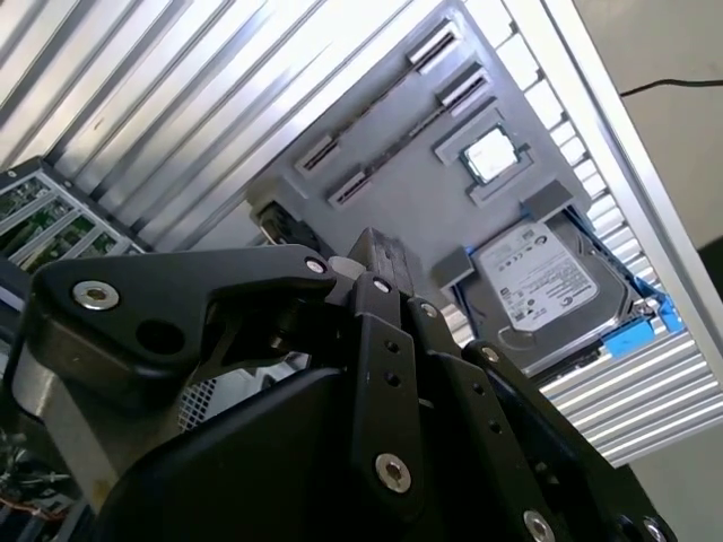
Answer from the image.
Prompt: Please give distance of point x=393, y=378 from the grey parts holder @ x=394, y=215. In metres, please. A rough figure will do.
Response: The distance is about 0.30 m.

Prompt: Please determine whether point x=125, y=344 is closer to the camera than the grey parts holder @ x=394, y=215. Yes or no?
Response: yes

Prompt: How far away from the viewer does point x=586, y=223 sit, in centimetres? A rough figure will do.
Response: It's 33 cm away.

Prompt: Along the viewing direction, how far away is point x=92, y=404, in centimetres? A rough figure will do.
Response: Roughly 6 cm from the viewpoint.

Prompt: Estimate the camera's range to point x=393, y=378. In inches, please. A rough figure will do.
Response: Close to 3 in.

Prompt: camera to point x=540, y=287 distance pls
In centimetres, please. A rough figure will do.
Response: The camera is 31 cm from point x=540, y=287.

